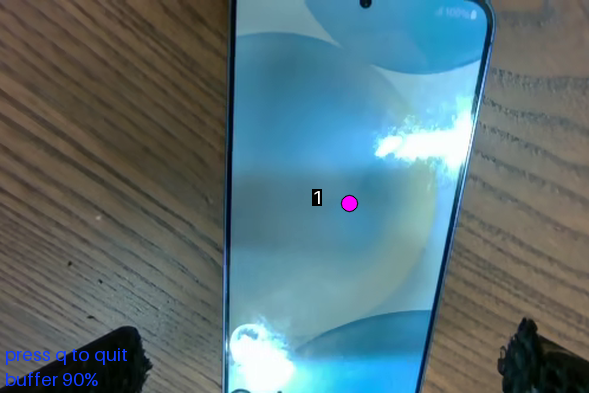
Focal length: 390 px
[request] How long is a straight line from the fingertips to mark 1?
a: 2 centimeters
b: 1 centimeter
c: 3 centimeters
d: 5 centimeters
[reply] d
